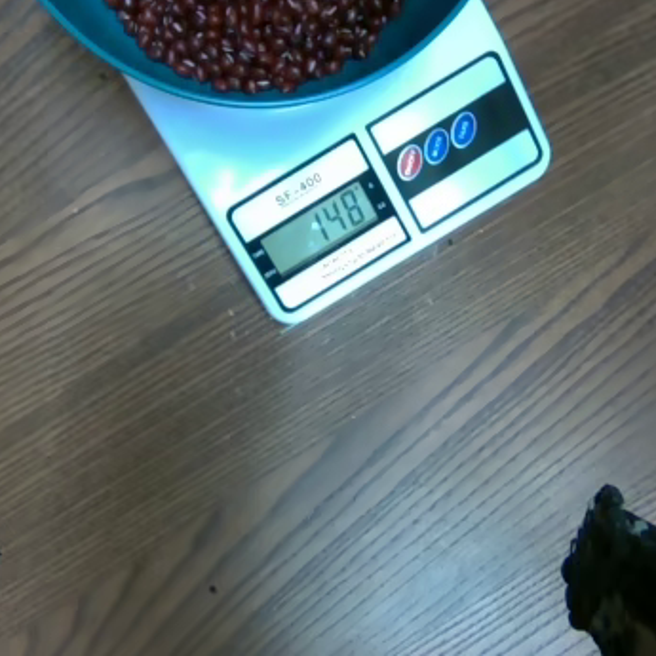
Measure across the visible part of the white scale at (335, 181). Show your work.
Real size ≈ 15.3 cm
Opposite edges: (205, 207), (500, 37)
Size in the image = √((500 - 205)² + (207 - 37)²) = 340 px
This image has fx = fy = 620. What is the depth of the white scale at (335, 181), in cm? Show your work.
Distance from the camera = focal length × real size / size in the image = 620 × 15.3 / 340 = 27.9 cm
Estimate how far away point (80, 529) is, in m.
0.31
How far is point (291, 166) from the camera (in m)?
0.28
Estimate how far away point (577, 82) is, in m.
0.30
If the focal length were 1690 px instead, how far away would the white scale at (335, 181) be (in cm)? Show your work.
Distance from the camera = focal length × real size / size in the image = 1690 × 15.3 / 340 = 76.0 cm
